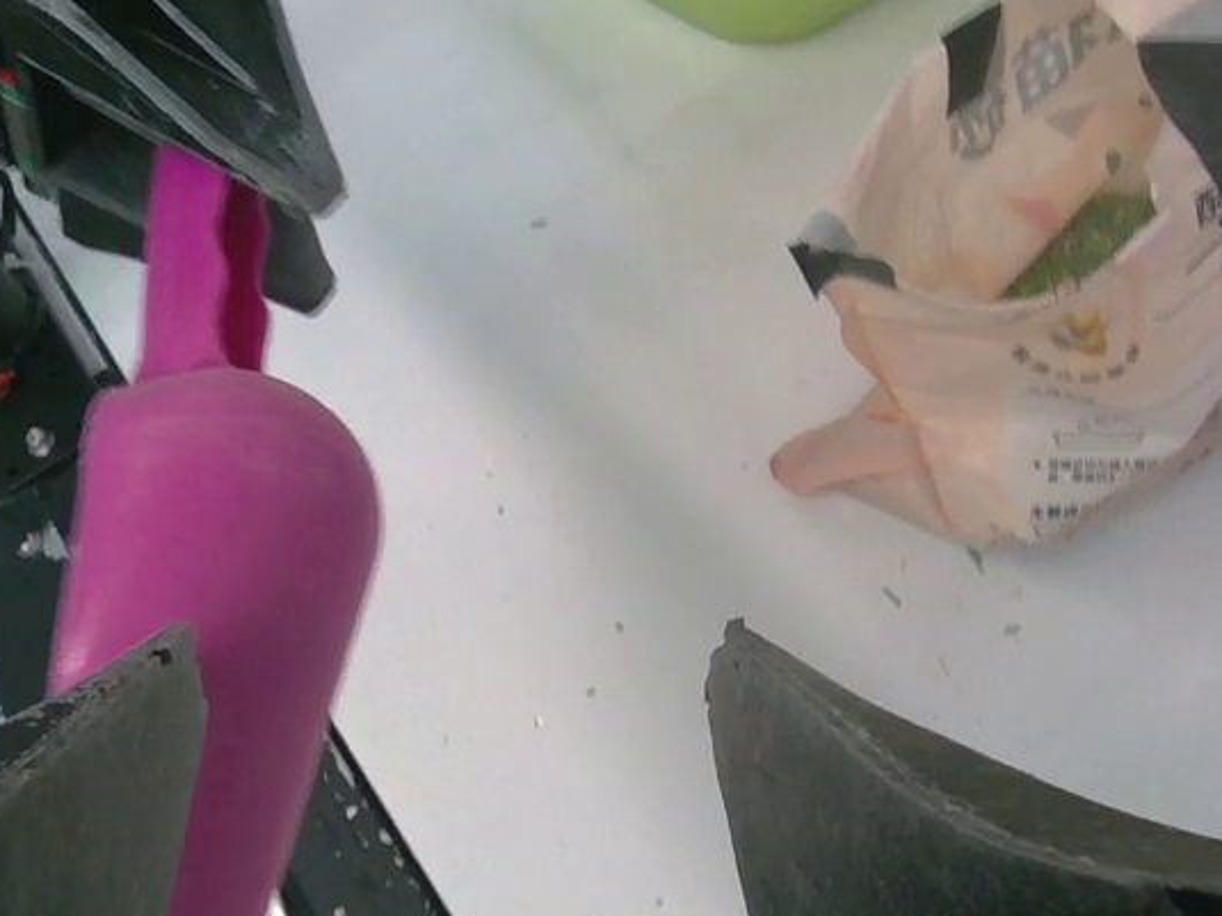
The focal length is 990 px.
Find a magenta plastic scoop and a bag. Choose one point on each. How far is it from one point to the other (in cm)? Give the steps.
Magenta plastic scoop: pixel (227, 489), depth ≈ 16.3 cm
Bag: pixel (1216, 94), depth ≈ 23.8 cm
Difference in the image plane ≈ 24.4 cm
Depth difference = 23.8 - 16.3 = 7.5 cm
Total distance = √(difference in the image plane² + depth difference²) = √(24.4² + 7.5²) = 25.5 cm
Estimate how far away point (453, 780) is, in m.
0.40
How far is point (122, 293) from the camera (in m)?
0.54
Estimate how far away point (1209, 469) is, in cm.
39.7
